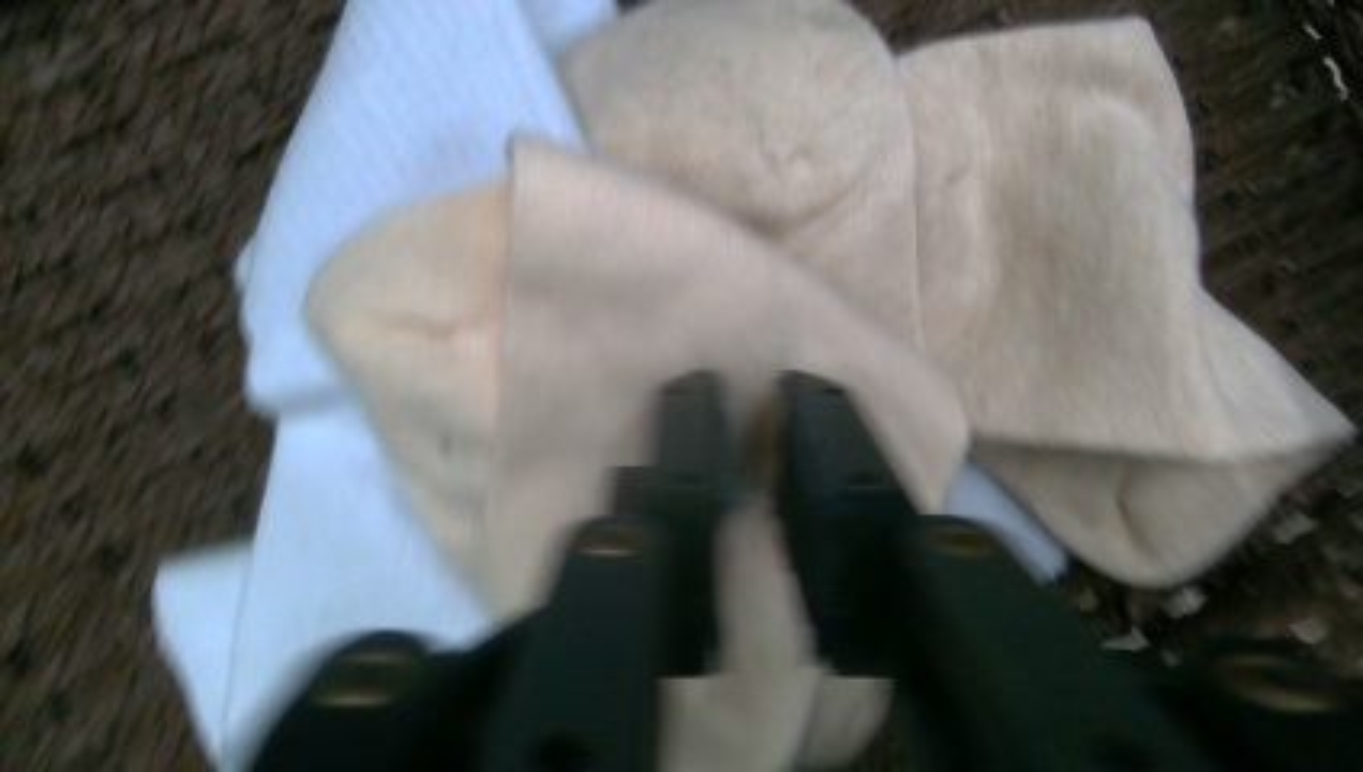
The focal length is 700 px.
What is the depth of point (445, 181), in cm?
12.0
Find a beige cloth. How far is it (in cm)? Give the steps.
Pixel: (882, 217)
Endpoints: (313, 320), (1196, 277)
Apparent span = √((1196 - 313)² + (320 - 277)²) = 884 px
Actual span ≈ 15.2 cm
Distance from the camera = focal length × actual span / apparent span = 700 × 15.2 / 884 = 12.0 cm
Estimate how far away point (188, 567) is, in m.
0.129
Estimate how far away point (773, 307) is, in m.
0.093
